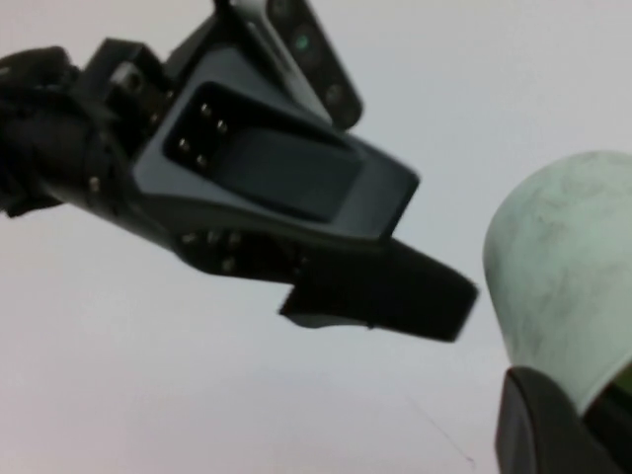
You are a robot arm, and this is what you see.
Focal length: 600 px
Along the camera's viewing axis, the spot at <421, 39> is 571 mm out.
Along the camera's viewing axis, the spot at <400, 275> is 208 mm out.
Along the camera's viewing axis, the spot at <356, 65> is 577 mm out.
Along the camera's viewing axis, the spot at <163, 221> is 193 mm out.
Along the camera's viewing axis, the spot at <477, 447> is 585 mm out.
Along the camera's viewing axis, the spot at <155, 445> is 641 mm out.
